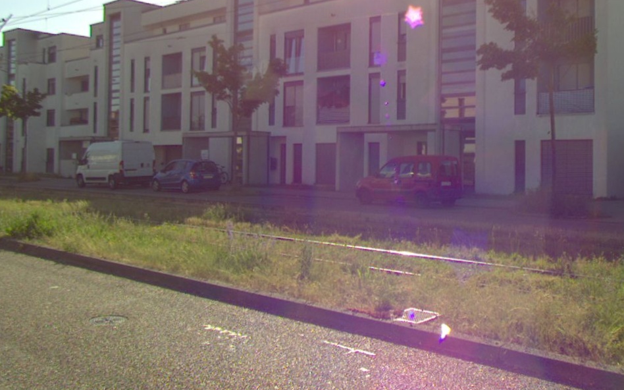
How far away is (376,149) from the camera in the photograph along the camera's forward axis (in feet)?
108

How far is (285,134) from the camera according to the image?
37534 mm

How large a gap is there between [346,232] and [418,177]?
848cm

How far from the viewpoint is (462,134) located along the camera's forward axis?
2703 cm

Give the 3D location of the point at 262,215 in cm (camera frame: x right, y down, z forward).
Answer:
(-131, 52, 1830)

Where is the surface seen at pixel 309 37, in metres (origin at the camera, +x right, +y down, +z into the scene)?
(-0.11, -8.43, 35.96)

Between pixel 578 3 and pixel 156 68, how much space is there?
30395mm

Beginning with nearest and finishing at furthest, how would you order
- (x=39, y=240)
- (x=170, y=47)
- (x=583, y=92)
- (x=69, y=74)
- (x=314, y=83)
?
(x=39, y=240) → (x=583, y=92) → (x=314, y=83) → (x=170, y=47) → (x=69, y=74)

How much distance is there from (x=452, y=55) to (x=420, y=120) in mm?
3558

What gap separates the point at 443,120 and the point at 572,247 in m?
19.3

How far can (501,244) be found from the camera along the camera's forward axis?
11733 mm

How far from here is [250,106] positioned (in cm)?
2931

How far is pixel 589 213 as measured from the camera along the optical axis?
17891 millimetres

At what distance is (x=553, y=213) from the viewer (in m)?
18.1

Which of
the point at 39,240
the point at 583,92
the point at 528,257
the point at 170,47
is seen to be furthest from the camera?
the point at 170,47

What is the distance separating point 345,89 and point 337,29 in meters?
3.20

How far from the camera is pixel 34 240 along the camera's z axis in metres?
10.9

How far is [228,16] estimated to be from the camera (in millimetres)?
40875

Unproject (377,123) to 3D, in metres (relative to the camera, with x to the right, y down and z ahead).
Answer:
(3.32, -3.50, 32.78)

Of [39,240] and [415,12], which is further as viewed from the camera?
[415,12]

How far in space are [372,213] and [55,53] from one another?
5003 centimetres

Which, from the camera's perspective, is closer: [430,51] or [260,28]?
[430,51]
